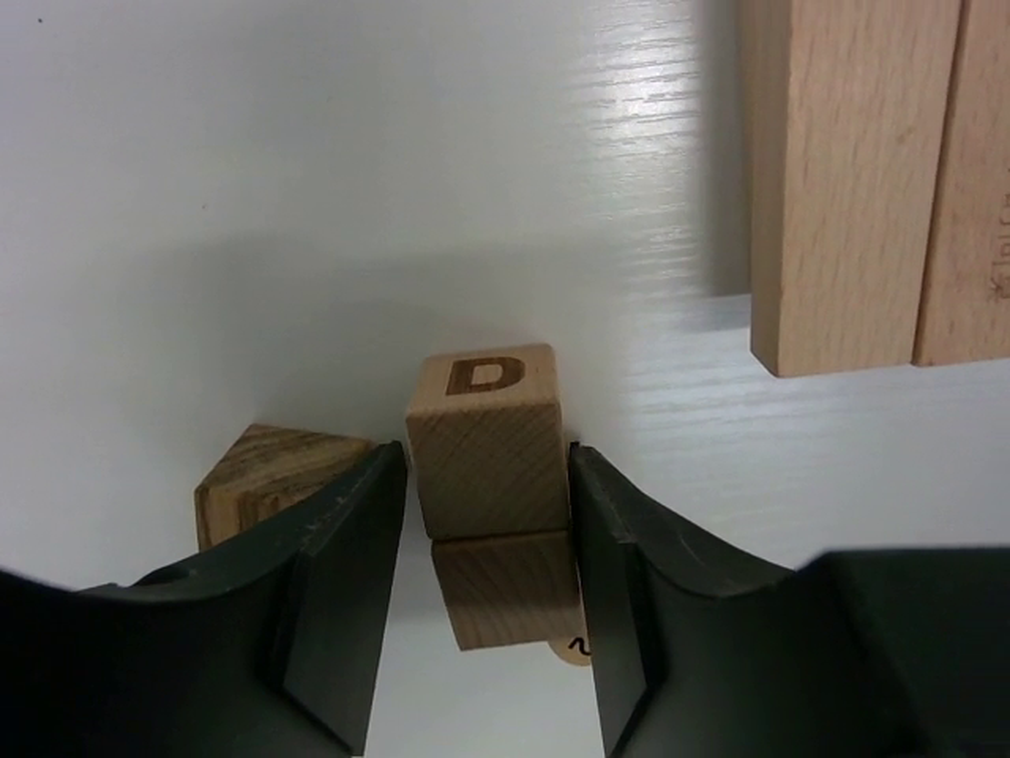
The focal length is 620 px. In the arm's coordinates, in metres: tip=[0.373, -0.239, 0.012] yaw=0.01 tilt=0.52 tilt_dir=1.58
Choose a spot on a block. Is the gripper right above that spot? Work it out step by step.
Block: at (482, 414)
Where the gripper would land: (483, 456)
Gap right in the image ≈ 0.001 m
Gap up in the image ≈ 0.023 m
Image right, in the arm's axes = (cos(yaw), sin(yaw)) = (cos(0.01), sin(0.01)) = (1.000, 0.010)
Image up, in the arm's axes = (-sin(yaw), cos(yaw)) = (-0.010, 1.000)
Move = gap right · image right + gap up · image up = 0.001 · (1.000, 0.010) + 0.023 · (-0.010, 1.000) = (0.001, 0.023) m
Target = tip + move = (0.373, -0.239) + (0.001, 0.023) = (0.374, -0.216) m
Length of the move = √(0.001² + 0.023²) = 0.023 m
Lined up (within 0.02 m)? 0.023 ≥ 0.02, so no
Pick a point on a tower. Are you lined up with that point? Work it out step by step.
Tower: at (860, 176)
Where the gripper would land: (483, 456)
Gap right in the image ≈ 0.063 m
Gap up in the image ≈ 0.065 m
Image right, in the arm's axes = (cos(yaw), sin(yaw)) = (cos(0.01), sin(0.01)) = (1.000, 0.010)
Image up, in the arm's axes = (-sin(yaw), cos(yaw)) = (-0.010, 1.000)
Move = gap right · image right + gap up · image up = 0.063 · (1.000, 0.010) + 0.065 · (-0.010, 1.000) = (0.062, 0.066) m
Target = tip + move = (0.373, -0.239) + (0.062, 0.066) = (0.435, -0.173) m
Length of the move = √(0.062² + 0.066²) = 0.091 m
Lined up (within 0.02 m)? 0.091 ≥ 0.02, so no
